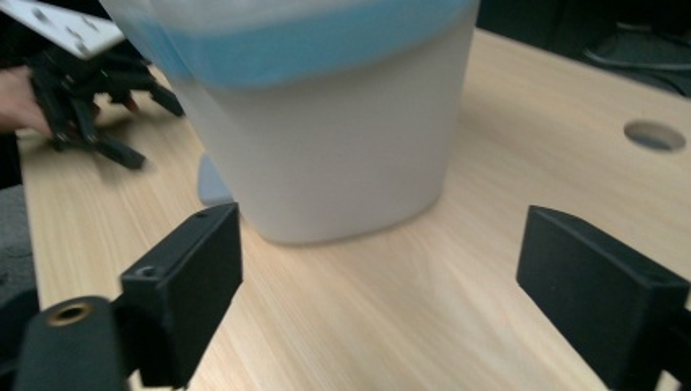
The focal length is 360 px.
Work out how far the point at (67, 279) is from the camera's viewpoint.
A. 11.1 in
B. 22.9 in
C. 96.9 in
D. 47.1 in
A. 11.1 in
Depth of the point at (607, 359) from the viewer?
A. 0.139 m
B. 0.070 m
B. 0.070 m
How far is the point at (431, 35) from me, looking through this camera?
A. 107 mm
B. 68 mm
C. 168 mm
C. 168 mm
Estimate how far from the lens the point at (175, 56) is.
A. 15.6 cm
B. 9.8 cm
A. 15.6 cm
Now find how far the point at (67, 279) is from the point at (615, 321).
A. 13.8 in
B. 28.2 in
A. 13.8 in
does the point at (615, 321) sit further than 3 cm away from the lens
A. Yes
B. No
A. Yes
